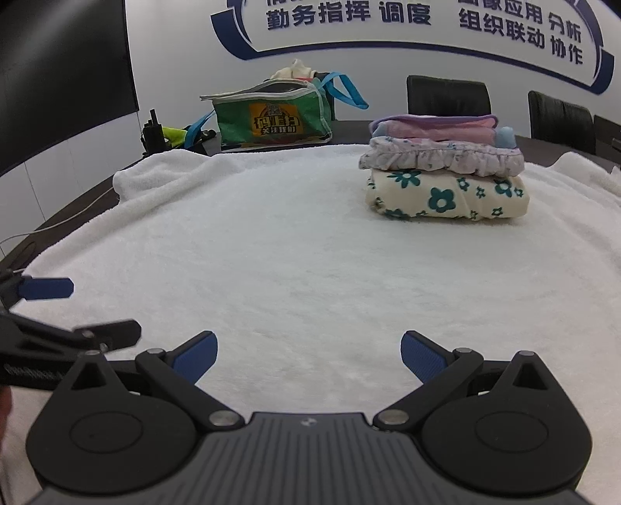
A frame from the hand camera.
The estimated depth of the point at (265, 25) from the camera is 1915 millimetres.
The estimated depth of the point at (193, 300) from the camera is 223 millimetres.
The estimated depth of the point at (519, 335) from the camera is 157 millimetres.
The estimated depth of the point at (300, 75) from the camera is 1511 millimetres.
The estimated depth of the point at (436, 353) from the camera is 96 millimetres.
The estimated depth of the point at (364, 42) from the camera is 1878 millimetres.
